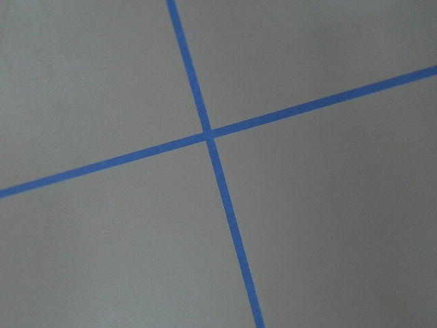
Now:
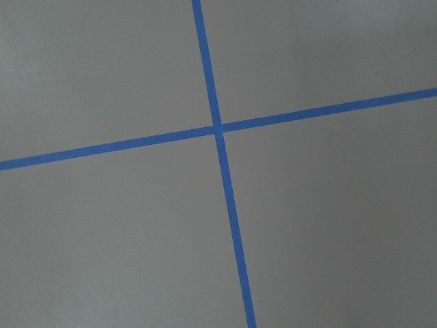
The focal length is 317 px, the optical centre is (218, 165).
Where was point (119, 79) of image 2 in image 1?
[108, 97]
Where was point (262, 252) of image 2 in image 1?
[265, 254]
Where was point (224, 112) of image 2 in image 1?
[213, 118]
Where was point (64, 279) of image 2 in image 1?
[79, 292]
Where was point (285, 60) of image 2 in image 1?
[270, 57]
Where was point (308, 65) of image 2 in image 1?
[295, 59]
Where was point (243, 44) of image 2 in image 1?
[225, 46]
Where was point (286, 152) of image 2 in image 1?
[279, 151]
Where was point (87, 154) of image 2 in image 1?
[86, 173]
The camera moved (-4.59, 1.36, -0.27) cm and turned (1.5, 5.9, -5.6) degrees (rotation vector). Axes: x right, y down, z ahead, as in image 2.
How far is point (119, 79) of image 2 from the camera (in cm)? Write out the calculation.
Same point in image 1: (108, 97)
Lens distortion: small
Without the rotation = (108, 97) rotated by (-1.5, -5.9, 5.6) degrees = (78, 91)
Shift in x = 78 - 119 = -41 px
Pixels from centre = 78 - 218 = -140 px
Depth = (focal length * move right - pixels from centre * move ahead) / shift = (317 * (-4.59) - (-140) * (-0.27)) / (-41) = (-1455.03 - 37.8) / (-41) = -1492.83 / (-41) = 36.4 cm
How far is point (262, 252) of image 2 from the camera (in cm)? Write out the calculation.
Same point in image 1: (265, 254)
Lens distortion: small
Without the rotation = (265, 254) rotated by (-1.5, -5.9, 5.6) degrees = (223, 265)
Shift in x = 223 - 262 = -39 px
Pixels from centre = 223 - 218 = 5 px
Depth = (focal length * move right - pixels from centre * move ahead) / shift = (317 * (-4.59) - 5 * (-0.27)) / (-39) = (-1455.03 - (-1.35)) / (-39) = -1453.68 / (-39) = 37.3 cm
